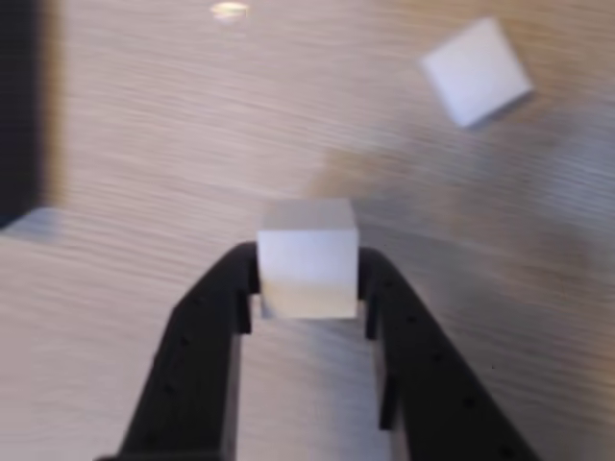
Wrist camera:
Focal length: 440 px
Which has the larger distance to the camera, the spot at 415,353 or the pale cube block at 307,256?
pale cube block at 307,256

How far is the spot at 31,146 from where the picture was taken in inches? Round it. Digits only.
8

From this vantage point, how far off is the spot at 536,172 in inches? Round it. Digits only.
7

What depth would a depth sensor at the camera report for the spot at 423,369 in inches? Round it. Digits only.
3

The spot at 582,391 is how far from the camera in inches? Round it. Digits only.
8

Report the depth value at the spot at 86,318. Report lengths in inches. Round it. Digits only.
8

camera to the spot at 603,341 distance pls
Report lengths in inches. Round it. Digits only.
7

